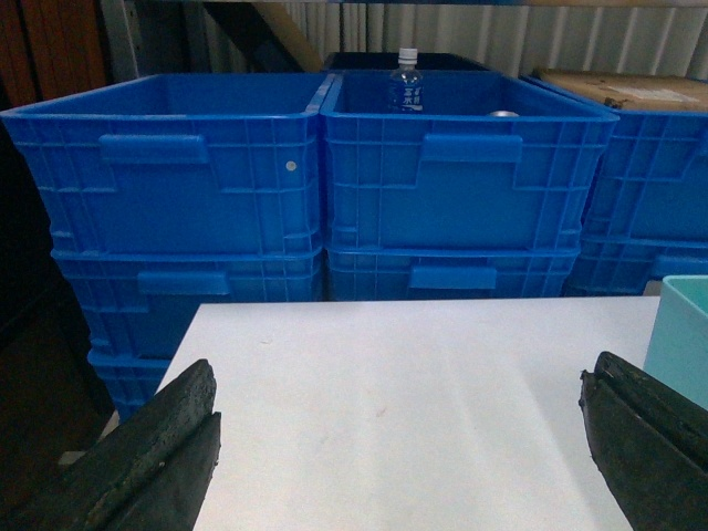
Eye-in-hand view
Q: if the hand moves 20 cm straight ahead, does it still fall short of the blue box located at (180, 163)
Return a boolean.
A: true
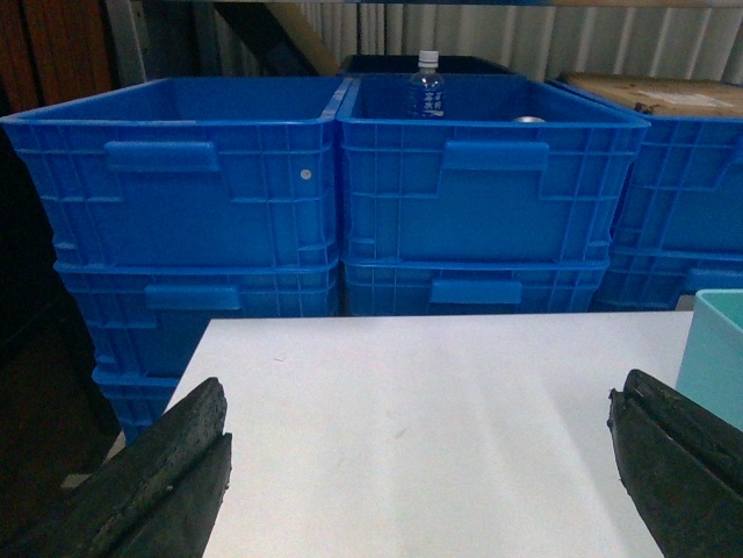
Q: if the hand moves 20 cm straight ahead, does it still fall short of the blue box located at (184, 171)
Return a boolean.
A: true
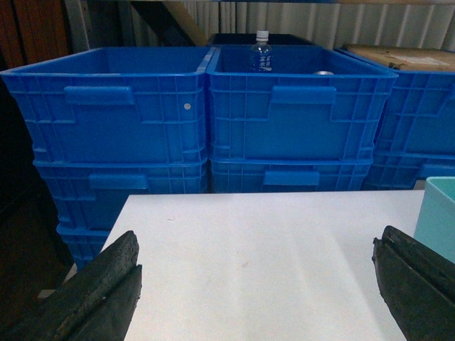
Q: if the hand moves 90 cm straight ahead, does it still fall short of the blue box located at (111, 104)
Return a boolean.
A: false
